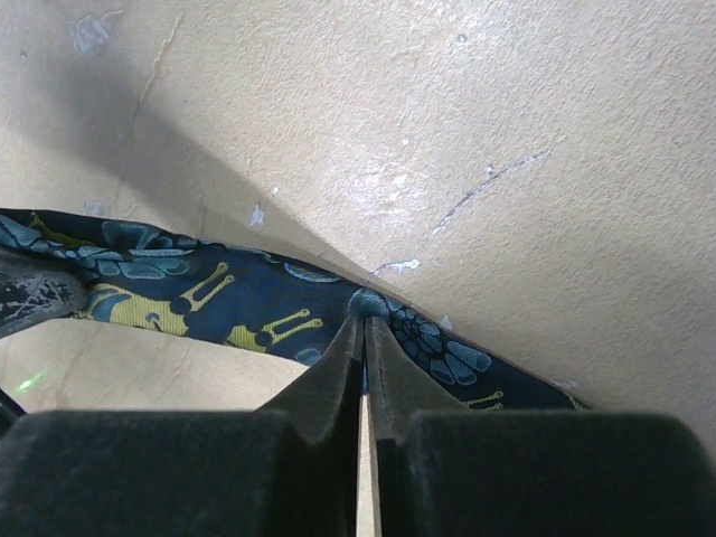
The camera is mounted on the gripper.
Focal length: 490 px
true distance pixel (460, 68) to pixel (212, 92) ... 8 centimetres.
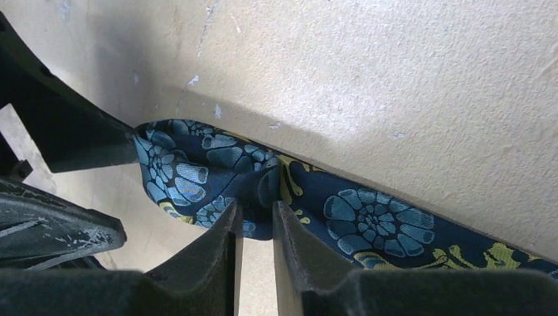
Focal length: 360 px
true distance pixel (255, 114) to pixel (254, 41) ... 3 centimetres.
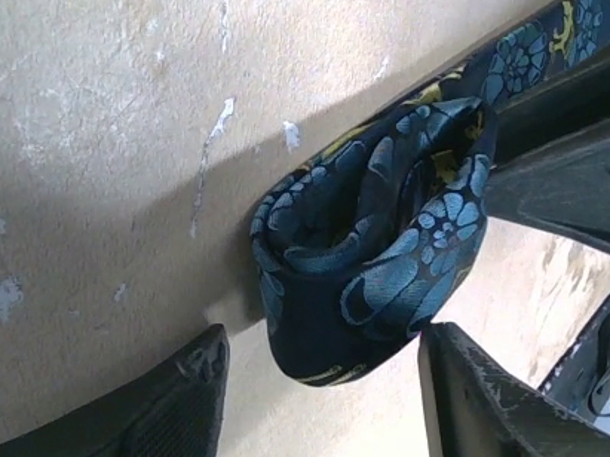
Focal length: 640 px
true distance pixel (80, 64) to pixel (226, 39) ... 3 centimetres.
